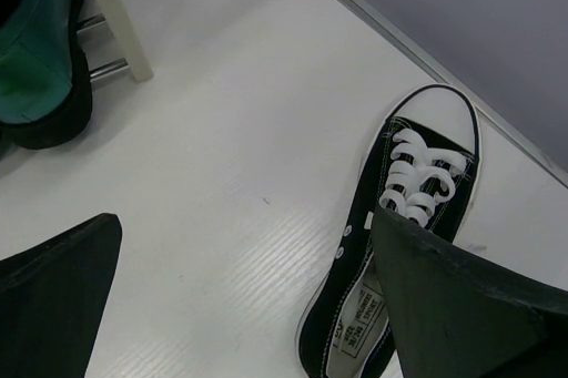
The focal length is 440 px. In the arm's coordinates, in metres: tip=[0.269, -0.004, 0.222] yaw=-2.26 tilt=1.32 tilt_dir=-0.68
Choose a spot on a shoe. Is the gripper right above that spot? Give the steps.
Shoe: pixel (4, 24)
Where the gripper would land: (270, 306)
Error right in the image: about -0.158 m
Error up in the image: about 0.152 m
Image right, in the arm's axes = (cos(yaw), sin(yaw)) = (cos(-2.26), sin(-2.26)) = (-0.636, -0.772)
Image up, in the arm's axes = (-sin(yaw), cos(yaw)) = (0.772, -0.636)
Move = error right * image right + error up * image up = -0.158 * (-0.636, -0.772) + 0.152 * (0.772, -0.636) = (0.218, 0.025) m
New position = tip + move = (0.269, -0.004) + (0.218, 0.025) = (0.487, 0.021) m
Length of the move = sqrt(0.218^2 + 0.025^2) = 0.219 m
Lined up (within 0.02 m)? 0.219 >= 0.02, so no
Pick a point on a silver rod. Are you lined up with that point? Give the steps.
Silver rod: pixel (113, 68)
Where the gripper would land: (270, 306)
Error right in the image: about -0.136 m
Error up in the image: about 0.204 m
Image right, in the arm's axes = (cos(yaw), sin(yaw)) = (cos(-2.26), sin(-2.26)) = (-0.636, -0.772)
Image up, in the arm's axes = (-sin(yaw), cos(yaw)) = (0.772, -0.636)
Move = error right * image right + error up * image up = -0.136 * (-0.636, -0.772) + 0.204 * (0.772, -0.636) = (0.244, -0.025) m
New position = tip + move = (0.269, -0.004) + (0.244, -0.025) = (0.513, -0.029) m
Length of the move = sqrt(0.244^2 + (-0.025)^2) = 0.245 m
Lined up (within 0.02 m)? 0.245 >= 0.02, so no
